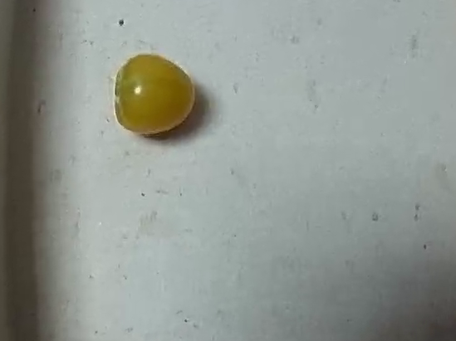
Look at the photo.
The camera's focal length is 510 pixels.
Input: Which way should someone move the yellow tomato at [152, 91] so it appears centred left-to-right in the photo, with the camera unchanged?
Output: right
Input: Does the yellow tomato at [152, 91] measure more than 39 mm in width?
Output: nope
